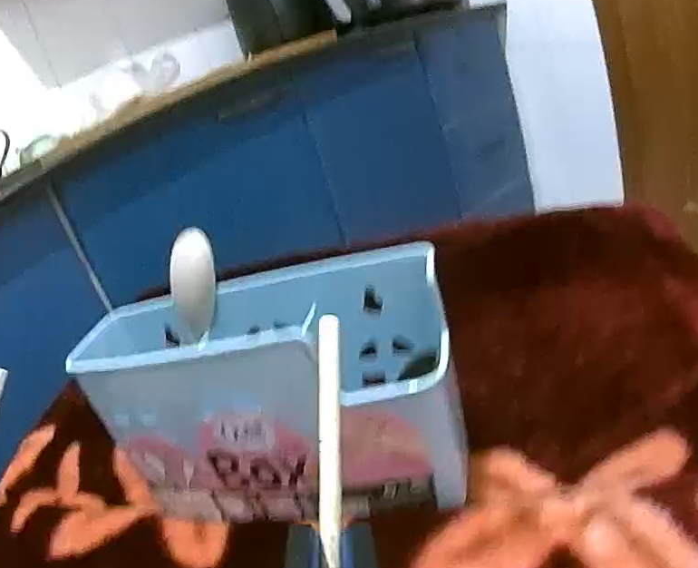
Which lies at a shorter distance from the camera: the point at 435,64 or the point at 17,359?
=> the point at 17,359
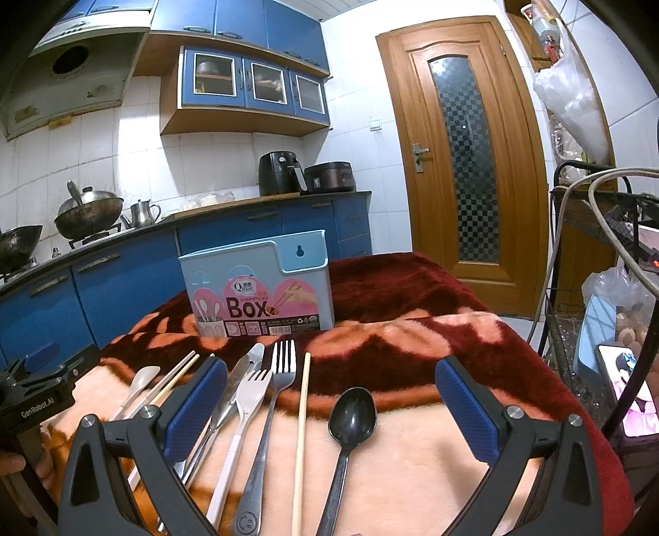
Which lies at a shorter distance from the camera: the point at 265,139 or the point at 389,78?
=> the point at 389,78
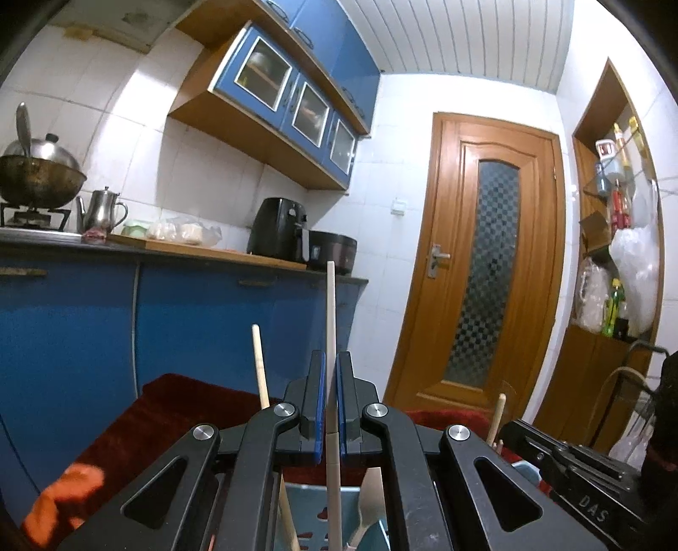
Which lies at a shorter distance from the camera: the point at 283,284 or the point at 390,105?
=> the point at 283,284
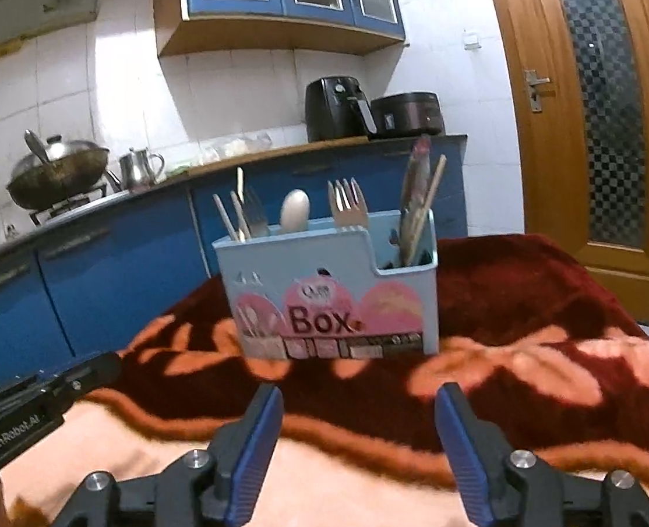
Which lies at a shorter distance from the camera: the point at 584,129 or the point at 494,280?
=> the point at 494,280
